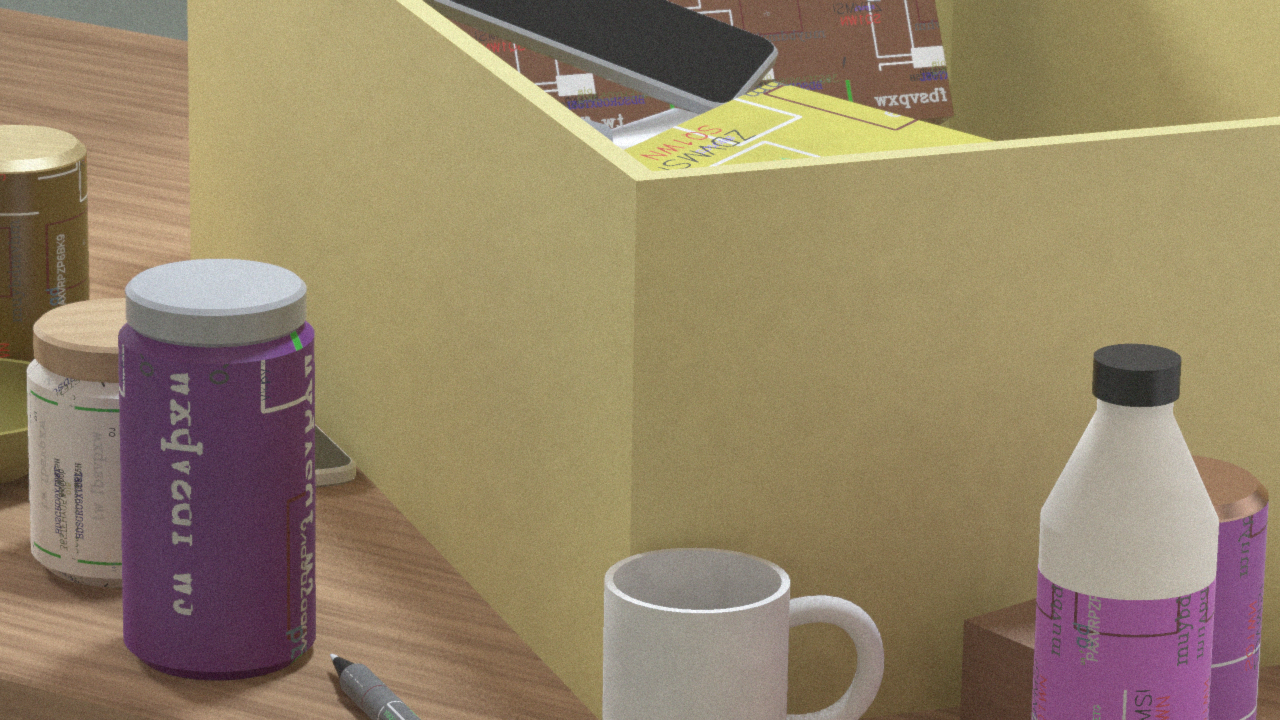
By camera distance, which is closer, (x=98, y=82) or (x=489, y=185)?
(x=489, y=185)

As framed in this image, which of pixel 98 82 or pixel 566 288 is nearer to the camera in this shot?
pixel 566 288

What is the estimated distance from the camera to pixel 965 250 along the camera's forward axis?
184.8 centimetres

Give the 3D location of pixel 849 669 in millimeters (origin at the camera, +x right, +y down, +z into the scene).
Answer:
(79, 117, 1884)

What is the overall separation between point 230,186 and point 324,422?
0.530ft

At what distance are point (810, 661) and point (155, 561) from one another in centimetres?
25.3

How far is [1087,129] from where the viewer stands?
234.8cm

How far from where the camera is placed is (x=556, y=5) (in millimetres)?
2165

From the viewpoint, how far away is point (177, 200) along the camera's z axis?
2.542 metres

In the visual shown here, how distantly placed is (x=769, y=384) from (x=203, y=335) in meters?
0.215

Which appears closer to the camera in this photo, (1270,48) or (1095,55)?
(1270,48)

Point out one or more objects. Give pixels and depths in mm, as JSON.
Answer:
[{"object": "bottle", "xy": [1127, 558], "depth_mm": 1692}]

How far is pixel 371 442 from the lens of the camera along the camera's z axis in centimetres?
213.5

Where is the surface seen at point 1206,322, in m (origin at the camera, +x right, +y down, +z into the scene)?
(0.215, -0.014, 1.894)

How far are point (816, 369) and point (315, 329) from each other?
16.30 inches

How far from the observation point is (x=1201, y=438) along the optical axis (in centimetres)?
190.9

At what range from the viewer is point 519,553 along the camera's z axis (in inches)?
77.12

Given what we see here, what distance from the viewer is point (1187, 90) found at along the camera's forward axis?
2.245 m
